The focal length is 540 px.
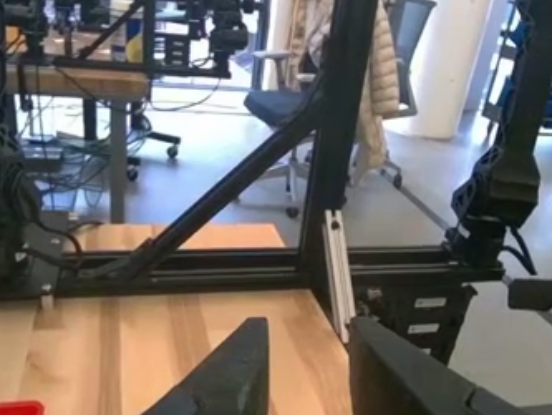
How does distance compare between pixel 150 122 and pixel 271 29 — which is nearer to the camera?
pixel 150 122

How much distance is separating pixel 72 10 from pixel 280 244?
5.552 feet

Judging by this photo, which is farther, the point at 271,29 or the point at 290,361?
the point at 271,29

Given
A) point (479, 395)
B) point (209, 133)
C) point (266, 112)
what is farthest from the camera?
point (209, 133)

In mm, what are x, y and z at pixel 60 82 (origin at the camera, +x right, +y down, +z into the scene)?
(-685, -395, 1720)

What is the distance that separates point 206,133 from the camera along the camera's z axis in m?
4.054

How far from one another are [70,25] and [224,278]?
169.3 cm

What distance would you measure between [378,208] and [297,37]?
1600mm

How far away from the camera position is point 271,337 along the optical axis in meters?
0.570

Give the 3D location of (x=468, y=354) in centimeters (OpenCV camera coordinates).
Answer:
(70.9, 54.3, 195.4)

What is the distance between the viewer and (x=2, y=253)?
1.831 ft

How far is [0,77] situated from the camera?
0.513 m

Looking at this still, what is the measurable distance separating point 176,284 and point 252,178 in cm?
15.5

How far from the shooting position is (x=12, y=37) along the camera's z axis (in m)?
1.776

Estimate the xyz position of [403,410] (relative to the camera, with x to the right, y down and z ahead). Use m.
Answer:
(0.018, 0.029, 0.074)

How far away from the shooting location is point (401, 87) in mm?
3365

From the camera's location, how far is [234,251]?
0.687 metres

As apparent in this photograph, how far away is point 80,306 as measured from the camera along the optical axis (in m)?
0.582

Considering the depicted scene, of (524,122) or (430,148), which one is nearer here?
(524,122)

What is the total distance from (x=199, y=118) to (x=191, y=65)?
241.5 cm

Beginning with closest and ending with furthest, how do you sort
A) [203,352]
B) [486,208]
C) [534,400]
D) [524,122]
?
[203,352], [524,122], [486,208], [534,400]

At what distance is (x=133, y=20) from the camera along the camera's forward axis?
1905mm

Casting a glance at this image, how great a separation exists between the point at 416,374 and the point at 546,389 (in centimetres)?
205.3
